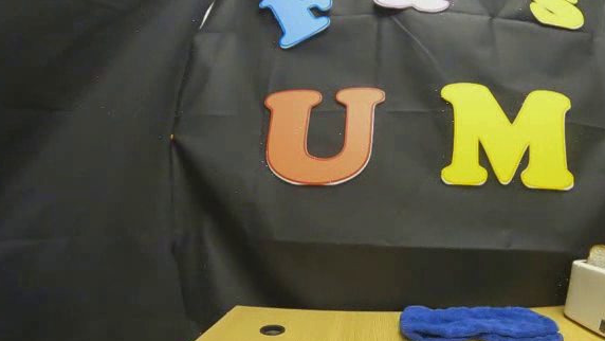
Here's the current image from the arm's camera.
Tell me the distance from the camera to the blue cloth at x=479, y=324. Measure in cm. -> Approx. 51.9 centimetres
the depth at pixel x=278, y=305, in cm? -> Approx. 81.1 centimetres
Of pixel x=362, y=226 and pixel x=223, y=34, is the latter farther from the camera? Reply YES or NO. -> YES
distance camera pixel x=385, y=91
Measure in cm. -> Approx. 85.8 centimetres
